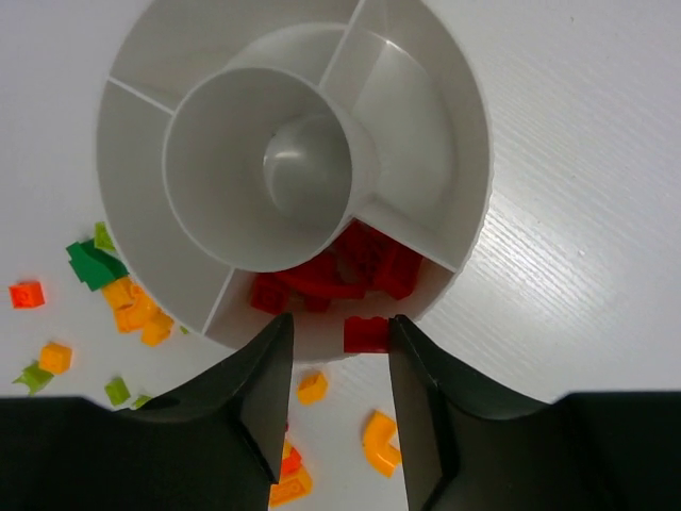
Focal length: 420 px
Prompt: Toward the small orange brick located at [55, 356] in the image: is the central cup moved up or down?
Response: down

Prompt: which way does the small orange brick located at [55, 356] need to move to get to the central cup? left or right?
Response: right

